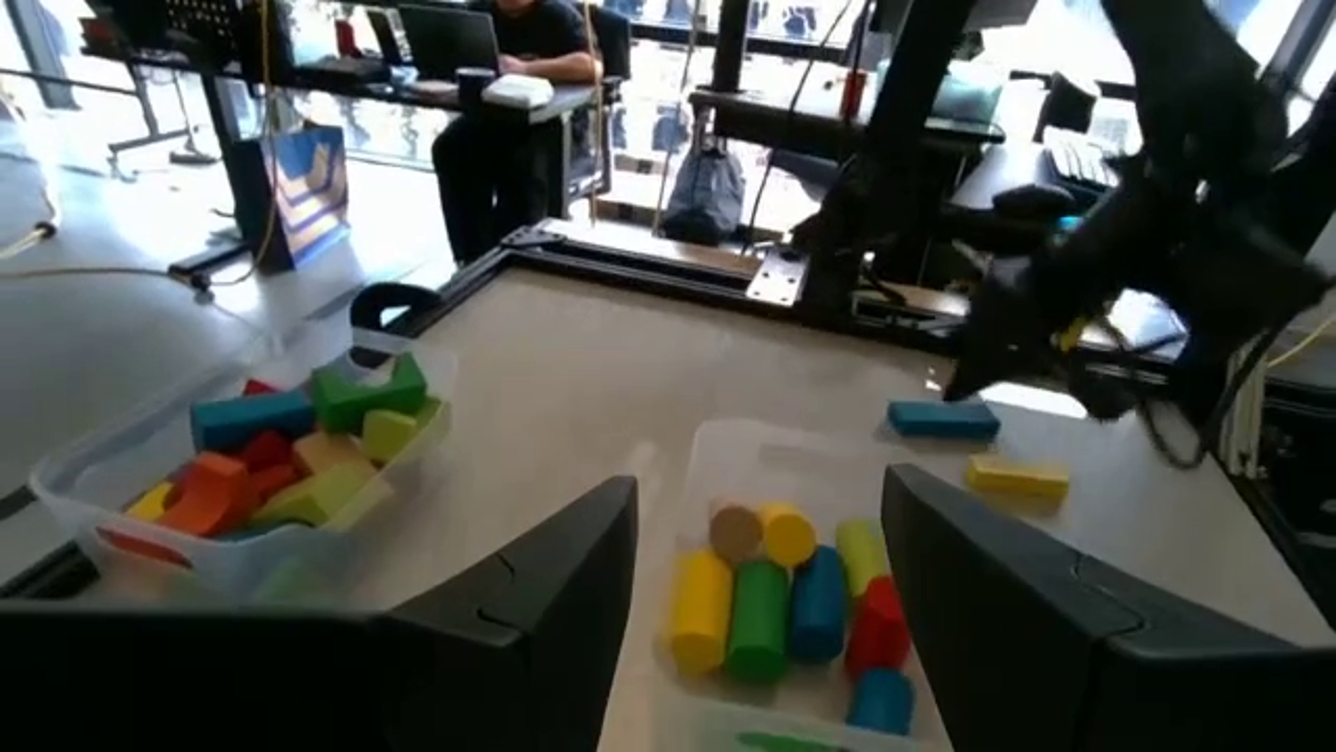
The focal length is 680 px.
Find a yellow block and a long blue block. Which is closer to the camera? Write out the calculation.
Yellow block: pixel (998, 477), depth ~ 51.0 cm
Long blue block: pixel (884, 692), depth ~ 32.1 cm
Depths: 32.1 < 51.0
Closer: long blue block
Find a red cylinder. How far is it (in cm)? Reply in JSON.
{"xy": [879, 640], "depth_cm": 33.0}
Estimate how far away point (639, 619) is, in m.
0.386
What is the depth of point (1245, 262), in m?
0.413
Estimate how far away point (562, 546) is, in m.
0.075
